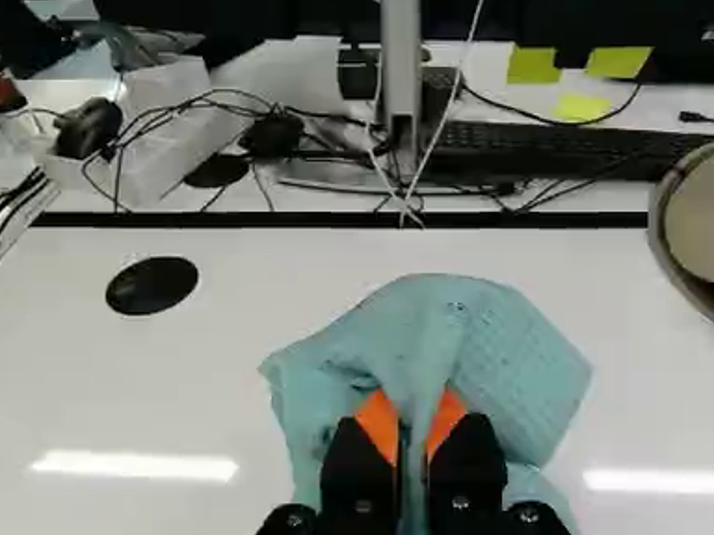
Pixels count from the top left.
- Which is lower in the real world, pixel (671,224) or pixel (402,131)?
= pixel (671,224)
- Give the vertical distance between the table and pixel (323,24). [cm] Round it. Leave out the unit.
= 16
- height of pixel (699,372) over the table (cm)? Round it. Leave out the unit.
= 0
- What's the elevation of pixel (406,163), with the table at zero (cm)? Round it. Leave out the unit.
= 3
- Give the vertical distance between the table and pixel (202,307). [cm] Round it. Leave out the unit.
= 0
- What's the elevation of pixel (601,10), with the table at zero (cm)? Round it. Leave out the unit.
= 18
